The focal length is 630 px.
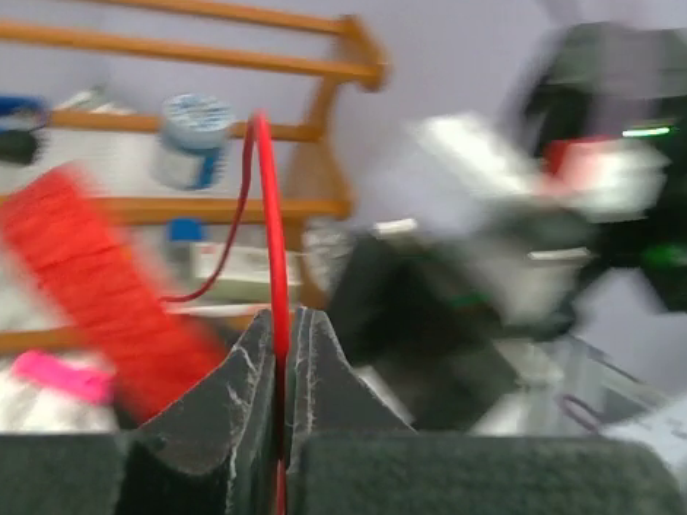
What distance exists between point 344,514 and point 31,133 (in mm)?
602

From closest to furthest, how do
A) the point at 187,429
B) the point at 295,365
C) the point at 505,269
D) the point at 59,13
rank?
1. the point at 187,429
2. the point at 295,365
3. the point at 505,269
4. the point at 59,13

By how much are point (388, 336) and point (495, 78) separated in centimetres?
55.3

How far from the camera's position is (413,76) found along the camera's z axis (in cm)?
76.4

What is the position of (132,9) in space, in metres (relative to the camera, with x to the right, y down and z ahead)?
(-0.189, -0.222, 0.552)

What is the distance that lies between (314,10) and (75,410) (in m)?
0.527

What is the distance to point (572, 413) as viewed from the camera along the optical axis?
2.572 ft

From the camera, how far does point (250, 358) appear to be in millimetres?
110

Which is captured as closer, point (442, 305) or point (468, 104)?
point (442, 305)

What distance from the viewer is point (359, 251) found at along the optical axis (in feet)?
0.766

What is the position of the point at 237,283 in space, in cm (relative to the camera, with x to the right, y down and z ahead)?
(-11.6, 2.8, 68.6)

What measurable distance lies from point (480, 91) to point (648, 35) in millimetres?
505

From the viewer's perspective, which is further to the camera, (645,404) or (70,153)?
(645,404)

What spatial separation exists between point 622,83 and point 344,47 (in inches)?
17.78

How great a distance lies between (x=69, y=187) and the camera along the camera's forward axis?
226 millimetres

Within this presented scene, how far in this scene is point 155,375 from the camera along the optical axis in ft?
0.674

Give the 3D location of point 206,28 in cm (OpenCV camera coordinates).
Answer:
(-12.8, -21.4, 57.9)

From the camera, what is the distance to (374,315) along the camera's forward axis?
250 millimetres

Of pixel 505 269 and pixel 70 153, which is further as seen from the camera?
pixel 70 153

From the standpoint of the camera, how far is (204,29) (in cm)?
57.9

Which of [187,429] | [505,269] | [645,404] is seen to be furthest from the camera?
[645,404]

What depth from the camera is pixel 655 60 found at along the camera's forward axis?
24.0 centimetres

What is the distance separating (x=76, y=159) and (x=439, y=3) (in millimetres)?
426
